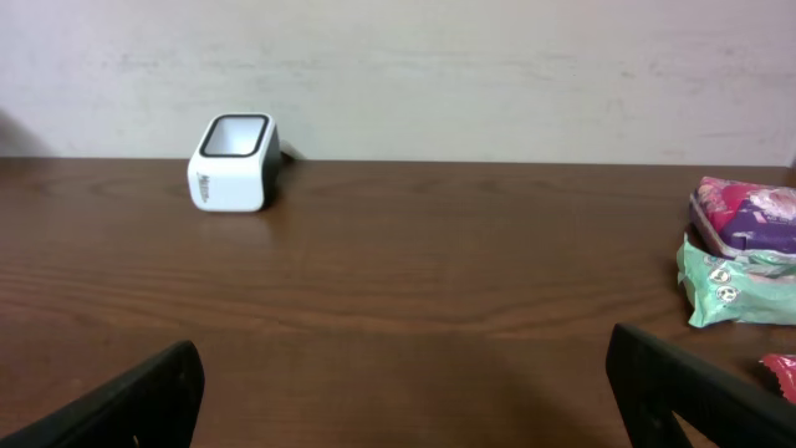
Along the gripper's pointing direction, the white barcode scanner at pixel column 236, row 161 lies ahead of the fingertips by 372 mm.
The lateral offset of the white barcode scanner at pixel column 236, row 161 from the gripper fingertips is 182 mm to the left.
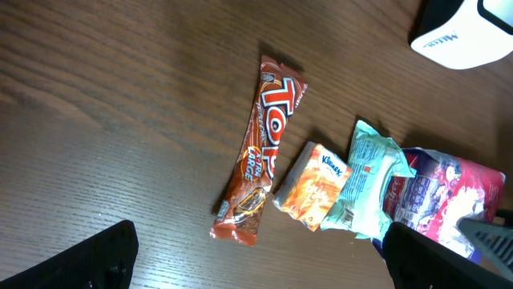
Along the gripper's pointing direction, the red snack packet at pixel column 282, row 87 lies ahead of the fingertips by 155 mm.
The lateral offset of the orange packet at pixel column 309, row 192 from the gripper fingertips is 48 mm to the right.
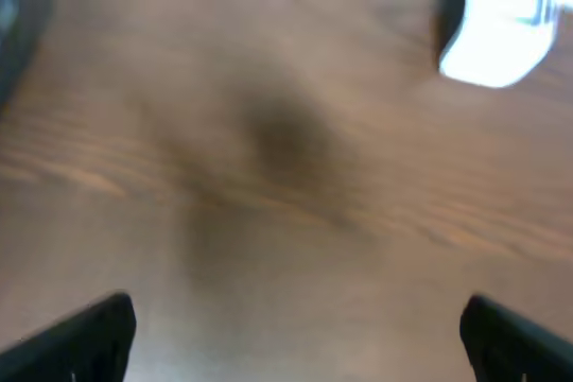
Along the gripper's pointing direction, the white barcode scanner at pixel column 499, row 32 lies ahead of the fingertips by 287 mm.
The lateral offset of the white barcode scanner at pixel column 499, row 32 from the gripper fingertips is 193 mm to the right.
